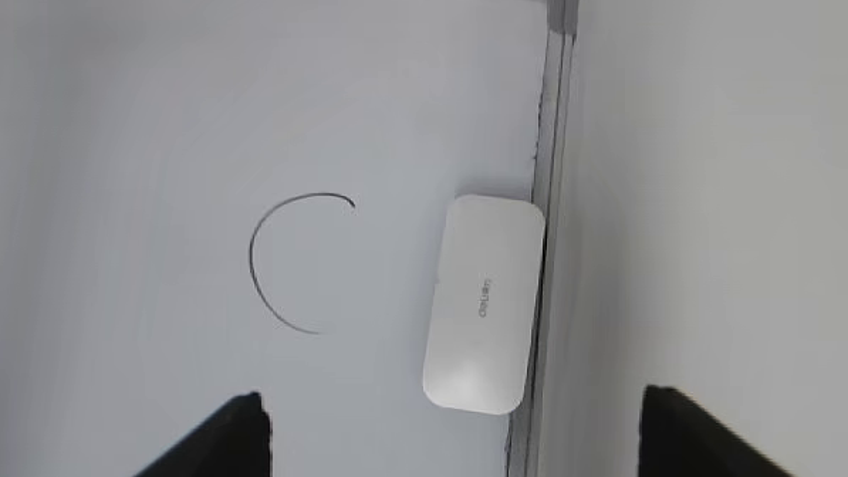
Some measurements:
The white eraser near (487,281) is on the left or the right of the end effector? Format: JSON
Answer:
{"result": "right"}
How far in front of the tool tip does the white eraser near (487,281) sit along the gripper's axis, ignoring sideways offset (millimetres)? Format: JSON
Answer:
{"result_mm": 287}
